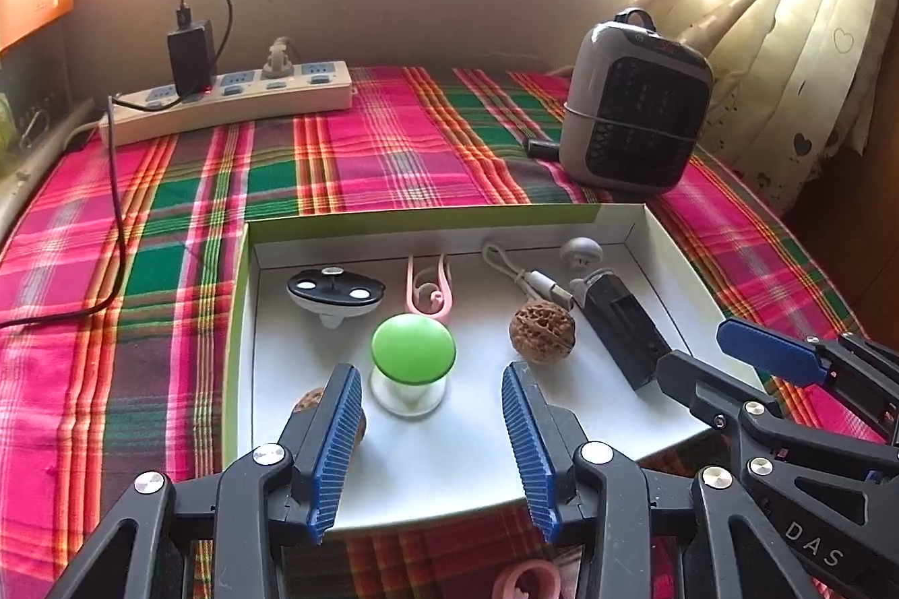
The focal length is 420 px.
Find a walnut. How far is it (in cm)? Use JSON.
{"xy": [540, 328], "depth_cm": 18.1}
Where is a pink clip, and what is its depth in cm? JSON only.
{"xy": [506, 593], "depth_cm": 10.9}
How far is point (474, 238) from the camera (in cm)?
23.3
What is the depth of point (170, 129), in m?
0.313
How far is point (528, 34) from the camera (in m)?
0.494
